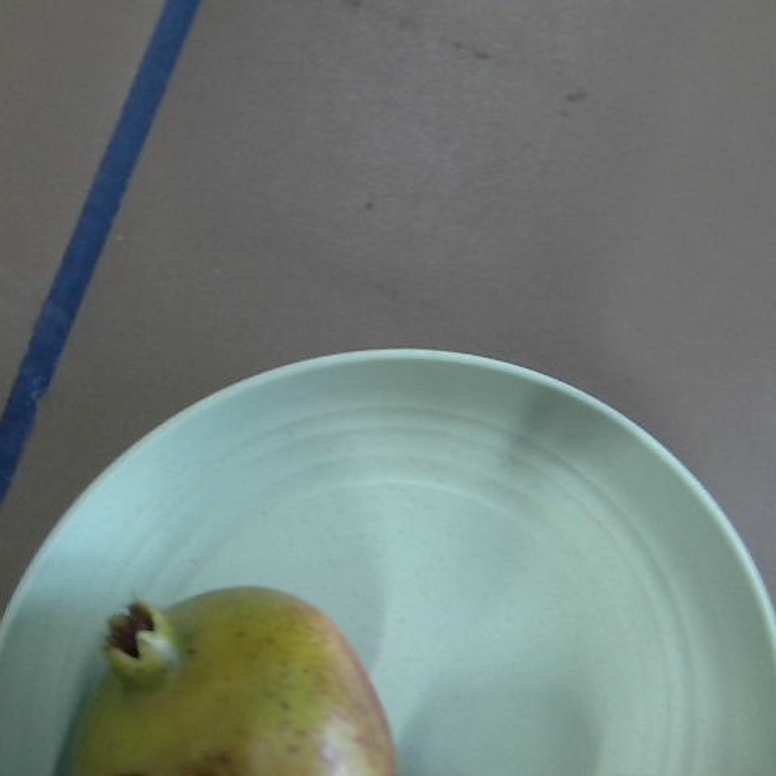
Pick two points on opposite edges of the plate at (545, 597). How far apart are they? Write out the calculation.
Physical size ≈ 19.8 cm
Opposite edges: (31, 562), (752, 562)
Size in the image = 752 - 31 = 721 px
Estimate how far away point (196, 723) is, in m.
0.17
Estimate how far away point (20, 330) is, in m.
0.23
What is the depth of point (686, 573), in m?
0.22
